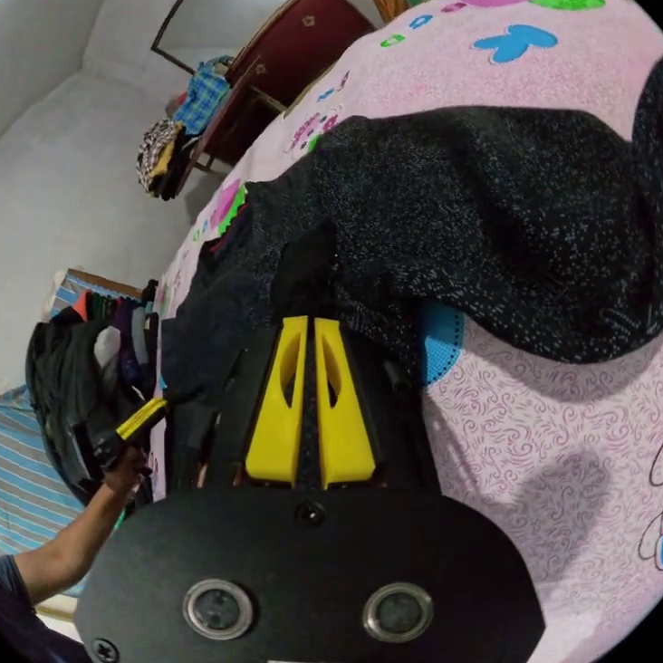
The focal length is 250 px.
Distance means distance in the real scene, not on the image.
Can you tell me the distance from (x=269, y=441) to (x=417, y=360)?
0.367 ft

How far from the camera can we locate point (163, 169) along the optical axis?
4.152 ft

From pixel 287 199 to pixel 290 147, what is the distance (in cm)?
17.0

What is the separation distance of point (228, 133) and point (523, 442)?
2.369 m

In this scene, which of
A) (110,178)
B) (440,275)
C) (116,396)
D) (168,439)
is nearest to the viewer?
(440,275)

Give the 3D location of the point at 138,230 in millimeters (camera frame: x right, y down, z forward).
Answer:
(-1749, -910, 1809)

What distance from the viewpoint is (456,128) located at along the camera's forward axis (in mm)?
135

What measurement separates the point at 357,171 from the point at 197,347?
0.377m

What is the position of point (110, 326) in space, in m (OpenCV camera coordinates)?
(-0.800, -0.009, 0.721)

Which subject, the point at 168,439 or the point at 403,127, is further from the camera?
the point at 168,439

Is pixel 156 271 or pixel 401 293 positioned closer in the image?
pixel 401 293

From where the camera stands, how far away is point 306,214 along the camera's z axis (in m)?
0.265

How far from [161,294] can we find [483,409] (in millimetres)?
1321

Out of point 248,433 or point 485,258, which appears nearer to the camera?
point 248,433

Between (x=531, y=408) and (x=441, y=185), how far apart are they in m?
0.155

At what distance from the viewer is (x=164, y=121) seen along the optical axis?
1263 mm

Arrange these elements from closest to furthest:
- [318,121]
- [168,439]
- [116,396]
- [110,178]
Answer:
[318,121], [168,439], [116,396], [110,178]

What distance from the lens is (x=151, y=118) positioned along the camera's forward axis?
176.9 centimetres

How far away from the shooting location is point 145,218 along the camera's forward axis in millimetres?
1856

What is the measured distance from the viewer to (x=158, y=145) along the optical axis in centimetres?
120.6

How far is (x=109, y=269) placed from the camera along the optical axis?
5.301 feet

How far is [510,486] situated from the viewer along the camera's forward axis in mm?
101

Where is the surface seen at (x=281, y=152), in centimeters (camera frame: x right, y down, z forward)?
(-8.8, -33.0, 40.0)
